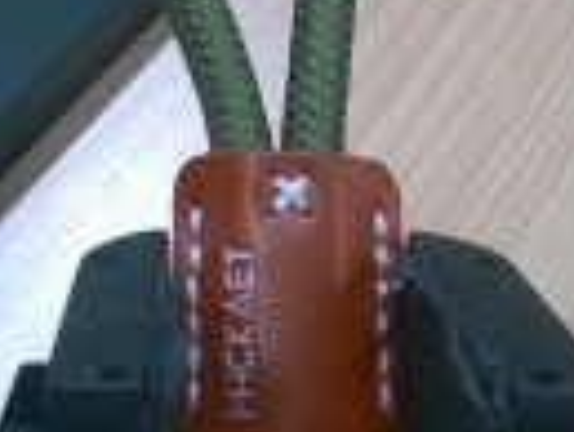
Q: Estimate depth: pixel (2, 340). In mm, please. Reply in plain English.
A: Looks like 241 millimeters.
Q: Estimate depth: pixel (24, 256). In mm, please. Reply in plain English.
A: Looks like 253 millimeters.
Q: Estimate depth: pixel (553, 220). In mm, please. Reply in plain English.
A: Looks like 295 millimeters.
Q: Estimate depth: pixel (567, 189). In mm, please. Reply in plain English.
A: Looks like 302 millimeters.
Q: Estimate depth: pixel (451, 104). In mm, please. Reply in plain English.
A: Looks like 308 millimeters.
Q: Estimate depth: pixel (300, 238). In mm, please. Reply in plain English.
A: Looks like 97 millimeters.
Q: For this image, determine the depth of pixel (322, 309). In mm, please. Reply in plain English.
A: 96 millimeters.
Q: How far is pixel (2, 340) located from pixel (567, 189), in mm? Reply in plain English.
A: I get 173 millimeters.
